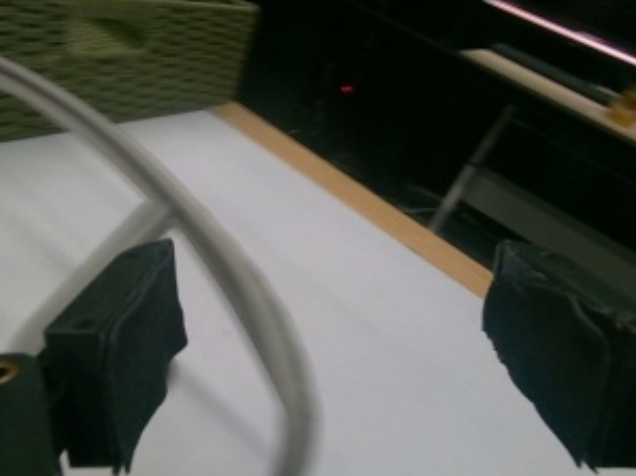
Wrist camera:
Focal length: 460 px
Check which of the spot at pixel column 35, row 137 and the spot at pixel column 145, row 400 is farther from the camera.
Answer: Farther: the spot at pixel column 35, row 137
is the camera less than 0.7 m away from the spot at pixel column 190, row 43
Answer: yes
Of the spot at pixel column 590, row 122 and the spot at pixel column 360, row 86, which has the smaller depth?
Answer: The spot at pixel column 590, row 122 is in front.
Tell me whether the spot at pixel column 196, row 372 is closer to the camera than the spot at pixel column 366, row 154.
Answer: yes
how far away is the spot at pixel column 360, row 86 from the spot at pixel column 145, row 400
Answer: 1.897 m or so.
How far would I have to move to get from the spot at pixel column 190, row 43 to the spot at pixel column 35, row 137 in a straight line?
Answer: They're about 0.180 m apart.
